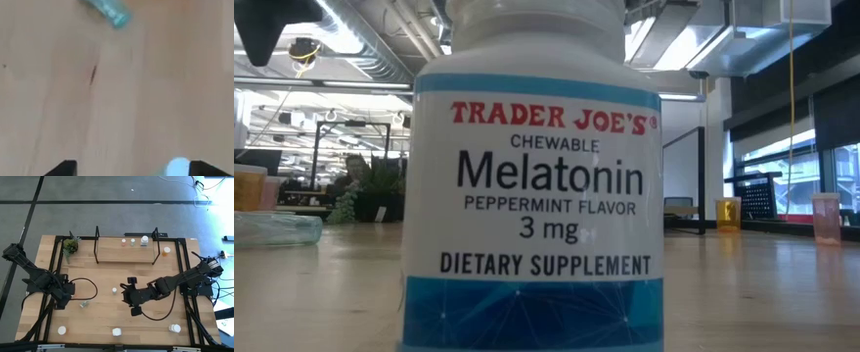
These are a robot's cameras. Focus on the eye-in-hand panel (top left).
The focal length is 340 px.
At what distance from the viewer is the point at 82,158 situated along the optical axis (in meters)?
0.310

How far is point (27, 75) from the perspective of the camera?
0.334m

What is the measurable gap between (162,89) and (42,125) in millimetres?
133

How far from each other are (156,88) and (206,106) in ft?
0.189

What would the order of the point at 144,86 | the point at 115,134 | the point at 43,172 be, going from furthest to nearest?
the point at 144,86 → the point at 115,134 → the point at 43,172

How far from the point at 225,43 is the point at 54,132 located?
23.0cm

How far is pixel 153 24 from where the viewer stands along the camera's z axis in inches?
15.71

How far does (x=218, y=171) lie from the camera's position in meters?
0.094

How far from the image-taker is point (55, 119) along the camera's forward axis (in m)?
0.321

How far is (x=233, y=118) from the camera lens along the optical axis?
0.369m

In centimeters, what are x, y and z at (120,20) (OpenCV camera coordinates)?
(0.3, -7.4, 38.1)

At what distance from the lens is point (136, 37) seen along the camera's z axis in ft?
1.262

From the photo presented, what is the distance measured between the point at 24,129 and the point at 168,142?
0.464 ft

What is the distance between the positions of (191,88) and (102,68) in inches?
3.94

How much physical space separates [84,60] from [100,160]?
0.357 feet

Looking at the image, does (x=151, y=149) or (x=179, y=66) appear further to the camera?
(x=179, y=66)

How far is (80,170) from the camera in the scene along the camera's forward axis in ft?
1.000

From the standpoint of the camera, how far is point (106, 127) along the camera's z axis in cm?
33.0

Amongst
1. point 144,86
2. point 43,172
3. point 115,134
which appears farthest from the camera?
point 144,86

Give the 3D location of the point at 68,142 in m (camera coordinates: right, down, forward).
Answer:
(-0.047, 0.051, 0.314)

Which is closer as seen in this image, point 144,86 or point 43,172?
point 43,172

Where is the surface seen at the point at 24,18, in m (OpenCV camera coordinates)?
(-0.099, -0.074, 0.363)
